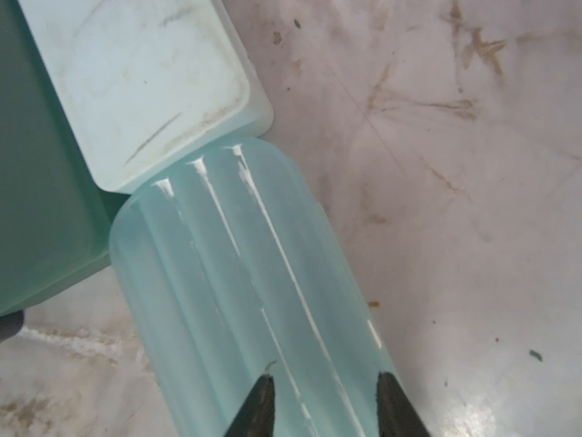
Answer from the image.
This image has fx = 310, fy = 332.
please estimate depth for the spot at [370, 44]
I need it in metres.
0.112 m
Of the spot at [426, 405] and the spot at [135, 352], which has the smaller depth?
the spot at [426, 405]
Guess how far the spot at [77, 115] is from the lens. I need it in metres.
0.115 m
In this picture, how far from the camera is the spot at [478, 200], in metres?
0.103 m
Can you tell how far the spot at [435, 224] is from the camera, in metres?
0.105 m
